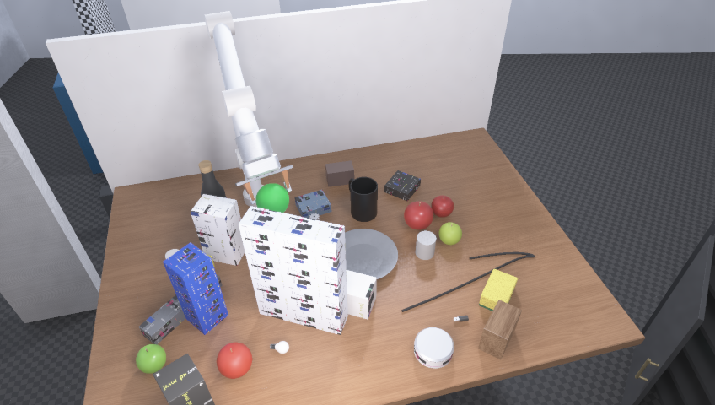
- larger camera distance the spot at <508, 338> or the mug @ <363, 202>: the mug @ <363, 202>
- the plate @ <369, 252> camera distance: 1.3 meters
- the spot at <376, 169> vs the spot at <198, 294> nearer: the spot at <198, 294>
- larger camera distance the spot at <432, 399> or the box @ <196, 287>: the spot at <432, 399>
- the spot at <431, 251> camera depth: 1.3 meters
- depth at the spot at <131, 175>: 1.5 meters
- camera range to the spot at <383, 248>: 1.3 meters
